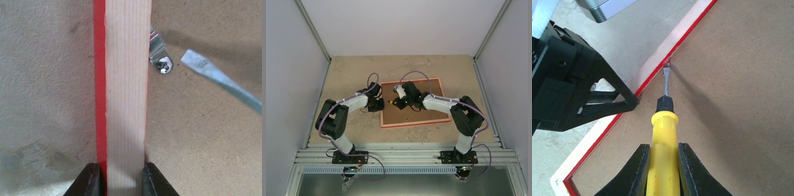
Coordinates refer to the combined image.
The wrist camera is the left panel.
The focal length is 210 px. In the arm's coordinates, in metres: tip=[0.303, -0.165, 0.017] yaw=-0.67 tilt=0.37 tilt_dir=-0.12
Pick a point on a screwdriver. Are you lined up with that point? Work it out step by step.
Screwdriver: pixel (232, 86)
Going straight down, the gripper lands at: (121, 175)
Error right in the image: about 0.056 m
Error up in the image: about 0.038 m
Image right, in the arm's axes = (cos(yaw), sin(yaw)) = (cos(-0.67), sin(-0.67)) = (0.784, -0.621)
Image up, in the arm's axes = (-sin(yaw), cos(yaw)) = (0.621, 0.784)
Move = error right * image right + error up * image up = 0.056 * (0.784, -0.621) + 0.038 * (0.621, 0.784) = (0.068, -0.005) m
Goal = tip + move = (0.303, -0.165) + (0.068, -0.005) = (0.371, -0.170) m
Length of the move = sqrt(0.068^2 + (-0.005)^2) = 0.068 m
Lined up (within 0.02 m)? 0.068 >= 0.02, so no
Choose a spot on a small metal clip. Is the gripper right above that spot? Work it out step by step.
Small metal clip: pixel (160, 59)
Going straight down, the gripper lands at: (121, 175)
Error right in the image: about 0.018 m
Error up in the image: about 0.051 m
Image right, in the arm's axes = (cos(yaw), sin(yaw)) = (cos(-0.67), sin(-0.67)) = (0.784, -0.621)
Image up, in the arm's axes = (-sin(yaw), cos(yaw)) = (0.621, 0.784)
Move = error right * image right + error up * image up = 0.018 * (0.784, -0.621) + 0.051 * (0.621, 0.784) = (0.046, 0.029) m
Goal = tip + move = (0.303, -0.165) + (0.046, 0.029) = (0.349, -0.136) m
Length of the move = sqrt(0.046^2 + 0.029^2) = 0.054 m
Lined up (within 0.02 m)? 0.054 >= 0.02, so no
